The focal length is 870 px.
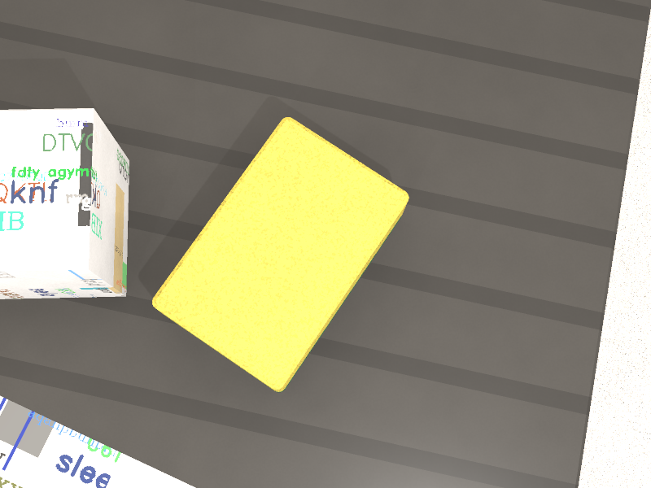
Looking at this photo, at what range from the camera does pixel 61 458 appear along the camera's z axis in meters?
0.397

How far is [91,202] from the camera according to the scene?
350mm

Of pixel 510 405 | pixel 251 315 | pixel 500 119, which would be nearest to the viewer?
pixel 251 315

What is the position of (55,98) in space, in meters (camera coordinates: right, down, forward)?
(-0.134, -0.072, 0.433)

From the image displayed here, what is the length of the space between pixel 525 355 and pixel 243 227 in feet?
0.477

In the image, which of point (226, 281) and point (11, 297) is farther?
point (11, 297)

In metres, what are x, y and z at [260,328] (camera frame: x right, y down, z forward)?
(-0.028, 0.037, 0.376)

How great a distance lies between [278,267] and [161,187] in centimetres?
8.2

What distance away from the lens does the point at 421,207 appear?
1.392 ft

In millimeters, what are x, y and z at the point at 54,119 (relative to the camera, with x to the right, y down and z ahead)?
(-110, -51, 354)

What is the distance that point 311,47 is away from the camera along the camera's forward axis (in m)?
0.441

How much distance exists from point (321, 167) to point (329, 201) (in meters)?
0.016

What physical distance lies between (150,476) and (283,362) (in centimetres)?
8.5

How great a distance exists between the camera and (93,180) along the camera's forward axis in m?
0.354

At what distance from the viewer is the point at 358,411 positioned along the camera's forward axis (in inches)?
15.89

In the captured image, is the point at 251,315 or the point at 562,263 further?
the point at 562,263

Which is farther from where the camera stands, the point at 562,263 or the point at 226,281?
the point at 562,263

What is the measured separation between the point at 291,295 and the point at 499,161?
0.422 ft

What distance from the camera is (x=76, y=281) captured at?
36.9 centimetres

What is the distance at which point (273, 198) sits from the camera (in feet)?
1.275

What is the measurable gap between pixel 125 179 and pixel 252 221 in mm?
73

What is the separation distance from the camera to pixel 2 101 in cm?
43.2

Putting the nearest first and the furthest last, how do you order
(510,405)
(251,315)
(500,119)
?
1. (251,315)
2. (510,405)
3. (500,119)
